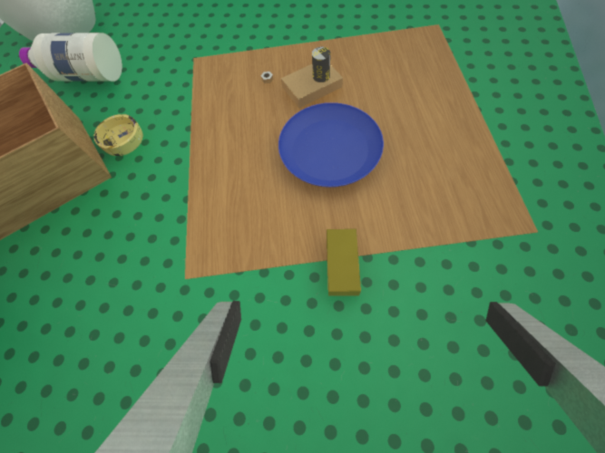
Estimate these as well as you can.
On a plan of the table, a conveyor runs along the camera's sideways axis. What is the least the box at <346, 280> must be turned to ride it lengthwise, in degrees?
Approximately 90 deg
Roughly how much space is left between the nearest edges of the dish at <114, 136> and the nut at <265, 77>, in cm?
Approximately 20cm
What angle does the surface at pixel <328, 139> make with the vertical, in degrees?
Approximately 90 deg
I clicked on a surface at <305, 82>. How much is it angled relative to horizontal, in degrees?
Approximately 0 deg
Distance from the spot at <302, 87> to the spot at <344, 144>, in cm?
Approximately 11cm
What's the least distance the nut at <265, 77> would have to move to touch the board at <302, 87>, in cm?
Approximately 2cm
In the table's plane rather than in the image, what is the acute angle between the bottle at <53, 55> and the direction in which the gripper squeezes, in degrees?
Approximately 4 deg
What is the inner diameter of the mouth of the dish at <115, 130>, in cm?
Approximately 5cm
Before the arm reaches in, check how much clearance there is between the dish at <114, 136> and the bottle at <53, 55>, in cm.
Approximately 8cm
